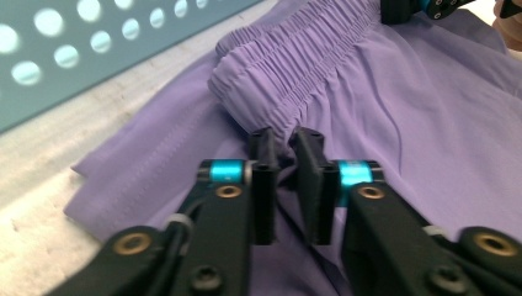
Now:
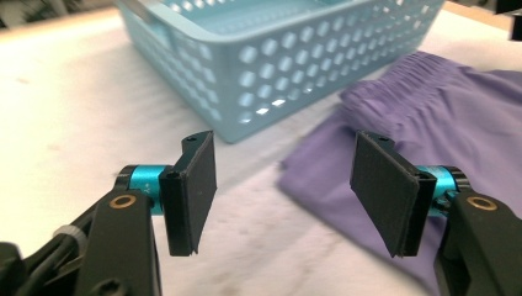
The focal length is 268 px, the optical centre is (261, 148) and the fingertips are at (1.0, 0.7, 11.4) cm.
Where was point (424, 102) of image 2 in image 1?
[335, 69]
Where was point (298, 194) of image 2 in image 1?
[95, 227]
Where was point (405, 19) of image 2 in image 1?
out of view
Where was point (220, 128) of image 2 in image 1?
out of view
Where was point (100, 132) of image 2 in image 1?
out of view
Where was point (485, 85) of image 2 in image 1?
[416, 40]
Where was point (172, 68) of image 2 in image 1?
out of view
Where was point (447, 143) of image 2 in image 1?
[361, 129]
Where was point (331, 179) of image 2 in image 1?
[160, 192]
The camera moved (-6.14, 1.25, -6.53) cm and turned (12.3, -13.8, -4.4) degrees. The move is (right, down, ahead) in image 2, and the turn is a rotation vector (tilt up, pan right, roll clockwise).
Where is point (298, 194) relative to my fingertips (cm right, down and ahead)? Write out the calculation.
Match in image 1: (95, 227)
Lens distortion: small
Without the rotation = (95, 227) rotated by (-12.3, 13.8, 4.4) degrees = (158, 271)
Shift in x = 158 - 298 = -140 px
Pixels from centre = 158 - 261 = -103 px
Depth = (focal length · move right - pixels from centre · move ahead) / shift = (268 · (-6.14) - (-103) · (-6.53)) / (-140) = (-1645.52 - 672.59) / (-140) = -2318.11 / (-140) = 16.6 cm
Right of the camera = (x - centre x) · depth / focal length = (298 - 261) · 16.6 / 268 = 2.3 cm
Down from the camera = (y - centre y) · depth / focal length = (194 - 148) · 16.6 / 268 = 2.8 cm
Offset = (right, down, depth) - fingertips = (2.3, 2.8, 16.6) - (1.0, 0.7, 11.4) = (1.3, 2.1, 5.2) cm
Between the fingers? no
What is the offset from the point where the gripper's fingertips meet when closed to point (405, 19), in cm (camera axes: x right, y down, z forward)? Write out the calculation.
Match in image 1: out of view, so can't triangulate
Estimated depth ≈ 24.9 cm
Right of the camera ≈ 13.6 cm
Down from the camera ≈ -12.1 cm
Offset = (right, down, depth) - fingertips = (13.6, -12.1, 24.9) - (1.0, 0.7, 11.4) = (12.6, -12.8, 13.5) cm
Between the fingers? no
